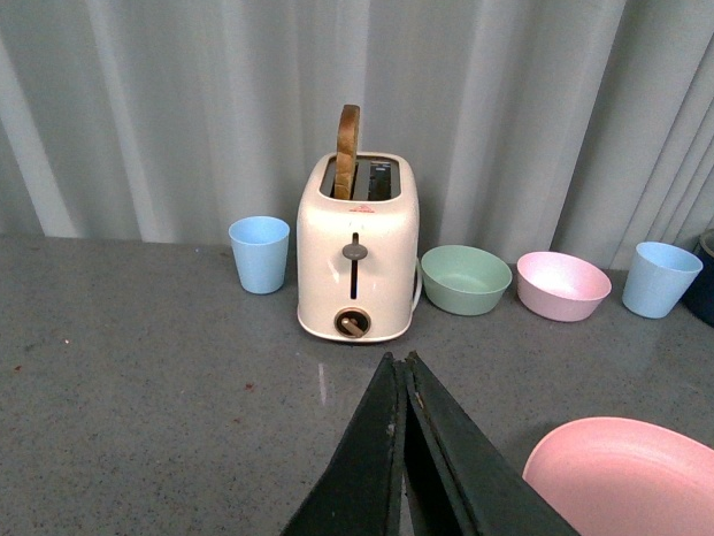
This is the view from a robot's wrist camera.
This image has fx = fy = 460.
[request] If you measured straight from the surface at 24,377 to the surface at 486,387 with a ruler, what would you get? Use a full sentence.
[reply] The distance of the surface at 24,377 from the surface at 486,387 is about 48.8 cm.
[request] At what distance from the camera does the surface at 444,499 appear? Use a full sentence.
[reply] Relative to the camera, the surface at 444,499 sits at a depth of 6.5 cm.
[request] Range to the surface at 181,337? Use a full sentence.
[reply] In this image, the depth of the surface at 181,337 is roughly 53.8 cm.
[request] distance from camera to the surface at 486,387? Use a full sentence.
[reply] In this image, the depth of the surface at 486,387 is roughly 49.3 cm.
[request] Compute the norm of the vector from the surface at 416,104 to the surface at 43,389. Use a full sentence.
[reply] The vector from the surface at 416,104 to the surface at 43,389 has a length of 55.7 cm.
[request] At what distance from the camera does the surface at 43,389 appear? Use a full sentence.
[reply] From where the picture was taken, the surface at 43,389 is about 46.0 cm away.
